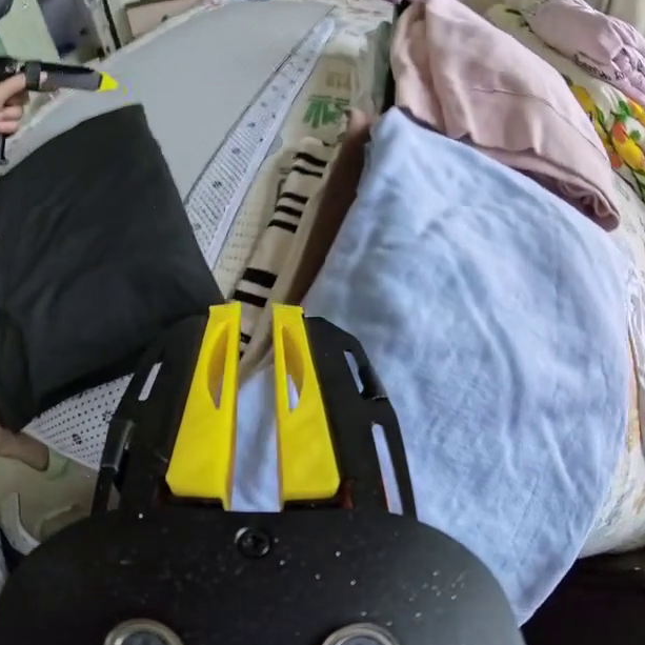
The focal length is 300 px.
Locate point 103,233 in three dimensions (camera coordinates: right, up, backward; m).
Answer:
(-0.182, 0.077, -0.200)

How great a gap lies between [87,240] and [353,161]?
252mm

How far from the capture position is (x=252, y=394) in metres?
0.181

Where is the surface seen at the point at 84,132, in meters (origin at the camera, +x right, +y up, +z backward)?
(-0.288, 0.248, -0.249)

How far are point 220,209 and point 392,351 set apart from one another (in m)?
0.217

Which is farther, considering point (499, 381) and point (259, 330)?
point (259, 330)

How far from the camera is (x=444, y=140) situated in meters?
0.244

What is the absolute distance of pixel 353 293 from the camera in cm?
19.4

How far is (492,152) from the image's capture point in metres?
0.258

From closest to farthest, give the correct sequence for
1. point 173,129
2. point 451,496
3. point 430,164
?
point 451,496
point 430,164
point 173,129

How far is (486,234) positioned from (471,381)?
0.109 metres

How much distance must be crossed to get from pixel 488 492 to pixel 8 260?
0.442 meters

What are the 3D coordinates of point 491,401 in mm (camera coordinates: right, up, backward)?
(106, -47, -169)

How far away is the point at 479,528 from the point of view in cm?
16.0

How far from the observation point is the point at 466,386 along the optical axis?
16.9cm

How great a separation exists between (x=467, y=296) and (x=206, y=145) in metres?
0.328

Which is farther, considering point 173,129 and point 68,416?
point 173,129

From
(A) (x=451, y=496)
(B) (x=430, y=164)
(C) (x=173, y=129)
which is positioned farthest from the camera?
(C) (x=173, y=129)

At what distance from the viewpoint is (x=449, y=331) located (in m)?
0.176

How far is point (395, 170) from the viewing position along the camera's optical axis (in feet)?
0.681

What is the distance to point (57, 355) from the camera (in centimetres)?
16.3

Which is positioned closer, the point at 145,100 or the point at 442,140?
the point at 442,140

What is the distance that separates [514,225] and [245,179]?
264 mm
